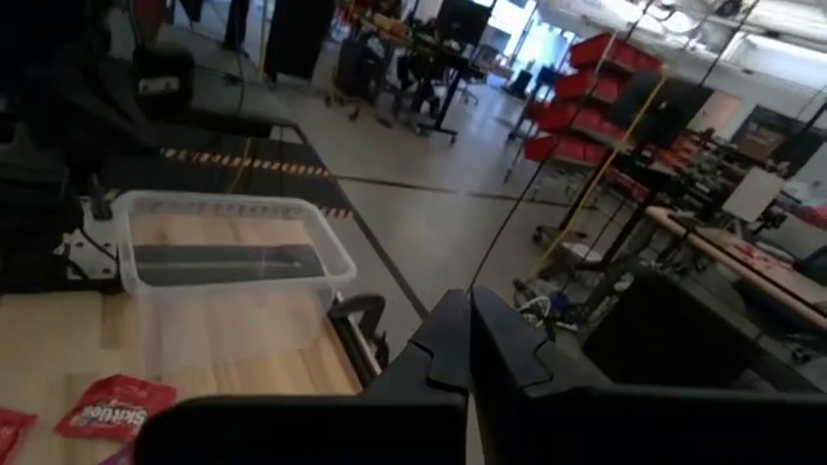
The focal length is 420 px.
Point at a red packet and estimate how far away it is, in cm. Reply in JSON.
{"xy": [122, 399], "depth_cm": 43.6}
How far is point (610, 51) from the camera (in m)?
3.912
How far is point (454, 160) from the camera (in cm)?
459.7
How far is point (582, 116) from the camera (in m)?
4.177
